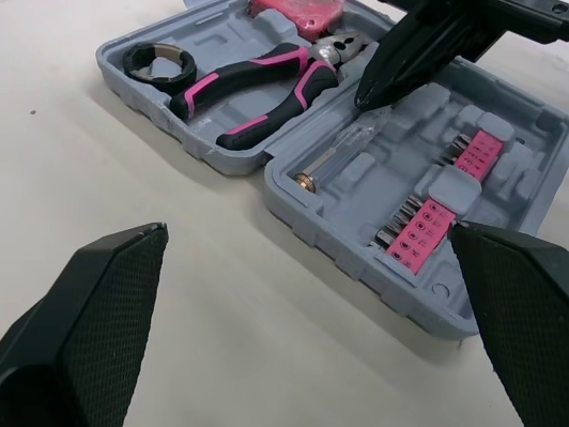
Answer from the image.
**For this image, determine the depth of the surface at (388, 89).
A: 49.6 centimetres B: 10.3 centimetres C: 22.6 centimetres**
C: 22.6 centimetres

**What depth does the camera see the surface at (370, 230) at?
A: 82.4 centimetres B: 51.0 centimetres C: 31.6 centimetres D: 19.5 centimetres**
D: 19.5 centimetres

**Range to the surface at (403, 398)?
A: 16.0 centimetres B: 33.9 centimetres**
A: 16.0 centimetres

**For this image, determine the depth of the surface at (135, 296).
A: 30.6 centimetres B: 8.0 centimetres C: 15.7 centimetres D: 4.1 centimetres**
B: 8.0 centimetres

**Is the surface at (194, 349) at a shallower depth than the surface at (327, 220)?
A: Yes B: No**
A: Yes

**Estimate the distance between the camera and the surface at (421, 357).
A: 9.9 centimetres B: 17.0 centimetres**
B: 17.0 centimetres

